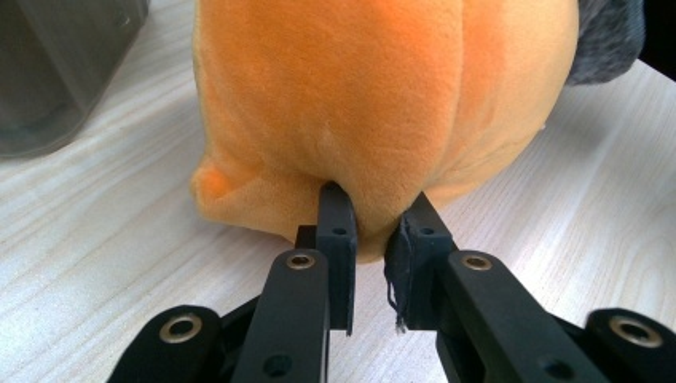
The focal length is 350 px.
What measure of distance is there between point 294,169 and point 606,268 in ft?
0.572

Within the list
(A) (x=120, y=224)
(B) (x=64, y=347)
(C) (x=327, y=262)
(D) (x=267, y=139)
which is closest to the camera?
(C) (x=327, y=262)

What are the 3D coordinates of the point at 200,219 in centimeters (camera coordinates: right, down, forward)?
(-5.8, 1.2, 14.5)

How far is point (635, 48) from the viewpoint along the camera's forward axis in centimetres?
15.9

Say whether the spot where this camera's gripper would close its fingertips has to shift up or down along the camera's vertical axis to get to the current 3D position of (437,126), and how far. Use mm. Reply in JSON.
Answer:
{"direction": "up", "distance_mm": 22}

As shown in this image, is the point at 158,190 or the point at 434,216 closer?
the point at 434,216

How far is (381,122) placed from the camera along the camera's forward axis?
0.078m

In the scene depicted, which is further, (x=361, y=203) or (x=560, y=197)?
(x=560, y=197)

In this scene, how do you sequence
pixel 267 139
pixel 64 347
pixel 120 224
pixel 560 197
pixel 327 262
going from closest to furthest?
pixel 327 262, pixel 267 139, pixel 64 347, pixel 120 224, pixel 560 197

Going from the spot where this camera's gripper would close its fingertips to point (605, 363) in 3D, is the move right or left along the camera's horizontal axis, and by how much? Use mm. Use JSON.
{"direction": "right", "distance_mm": 32}

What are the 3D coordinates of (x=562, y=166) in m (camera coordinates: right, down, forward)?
(0.133, -0.015, 0.205)

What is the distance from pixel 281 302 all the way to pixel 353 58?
0.062 m

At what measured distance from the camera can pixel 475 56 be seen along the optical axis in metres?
0.094

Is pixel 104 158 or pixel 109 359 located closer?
pixel 109 359

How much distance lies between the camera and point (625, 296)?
0.170 m

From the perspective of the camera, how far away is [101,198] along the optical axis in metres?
0.141

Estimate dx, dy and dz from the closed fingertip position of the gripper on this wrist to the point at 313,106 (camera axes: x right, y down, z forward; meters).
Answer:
(-0.016, -0.031, -0.020)

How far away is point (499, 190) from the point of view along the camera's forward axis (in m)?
0.186

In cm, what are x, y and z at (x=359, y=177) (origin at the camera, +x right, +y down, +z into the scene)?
(0.5, -0.3, 8.7)

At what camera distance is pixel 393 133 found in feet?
0.257

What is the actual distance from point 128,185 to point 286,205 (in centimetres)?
8.5

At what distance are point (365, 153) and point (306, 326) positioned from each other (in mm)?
43

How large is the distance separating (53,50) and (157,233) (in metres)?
0.075

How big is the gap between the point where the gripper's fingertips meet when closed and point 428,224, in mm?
34

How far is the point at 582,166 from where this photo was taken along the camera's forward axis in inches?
8.20

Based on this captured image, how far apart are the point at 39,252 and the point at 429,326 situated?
0.140 metres

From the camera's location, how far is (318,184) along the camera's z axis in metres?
0.099
